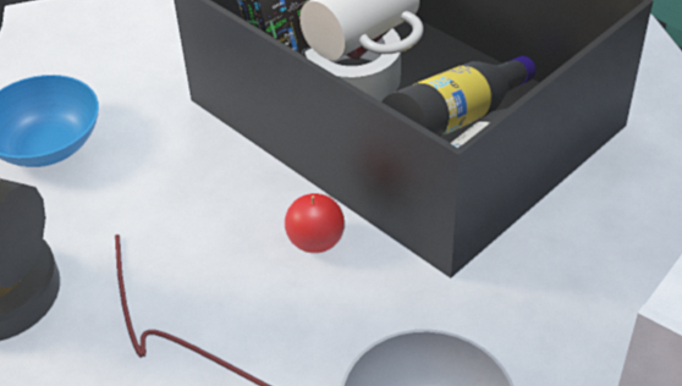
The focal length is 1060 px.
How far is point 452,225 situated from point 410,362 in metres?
0.134

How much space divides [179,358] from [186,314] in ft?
0.170

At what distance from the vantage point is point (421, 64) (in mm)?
1282

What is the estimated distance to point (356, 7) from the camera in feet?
3.513

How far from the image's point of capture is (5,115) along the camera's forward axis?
1.214 meters

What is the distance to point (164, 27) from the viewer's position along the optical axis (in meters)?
1.357

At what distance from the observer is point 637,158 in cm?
116.4

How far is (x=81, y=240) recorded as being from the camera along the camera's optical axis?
1.105 metres

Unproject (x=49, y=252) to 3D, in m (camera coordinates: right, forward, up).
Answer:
(-0.291, 1.049, -0.059)

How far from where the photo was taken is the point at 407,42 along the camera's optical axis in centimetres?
108.7

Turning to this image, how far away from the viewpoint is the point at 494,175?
39.67 inches

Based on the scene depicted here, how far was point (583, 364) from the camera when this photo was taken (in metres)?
0.981

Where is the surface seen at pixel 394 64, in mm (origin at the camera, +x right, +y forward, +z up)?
(61, 1216, 147)

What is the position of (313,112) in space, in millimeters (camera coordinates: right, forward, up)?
(-28, 1069, 81)
